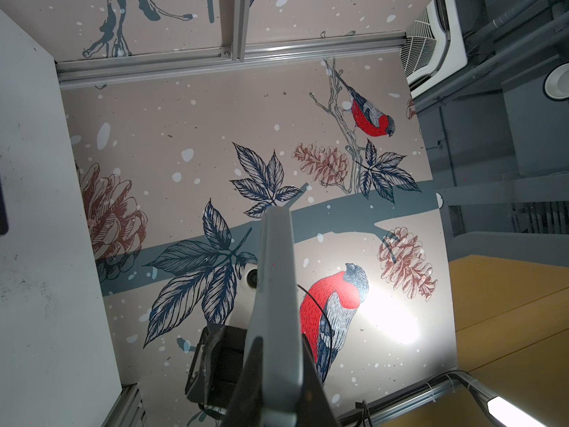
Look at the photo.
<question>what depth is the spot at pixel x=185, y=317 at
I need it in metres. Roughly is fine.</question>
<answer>Looks like 0.61 m.</answer>
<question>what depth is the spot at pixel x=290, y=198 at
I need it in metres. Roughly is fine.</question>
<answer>Looks like 0.67 m.</answer>
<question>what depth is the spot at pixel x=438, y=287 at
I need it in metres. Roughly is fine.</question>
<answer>Looks like 0.77 m.</answer>
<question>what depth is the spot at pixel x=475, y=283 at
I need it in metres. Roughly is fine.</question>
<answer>Looks like 1.42 m.</answer>
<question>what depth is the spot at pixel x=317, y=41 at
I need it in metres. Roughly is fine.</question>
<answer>Looks like 0.69 m.</answer>
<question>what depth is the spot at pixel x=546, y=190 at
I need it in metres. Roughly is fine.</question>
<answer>Looks like 1.59 m.</answer>
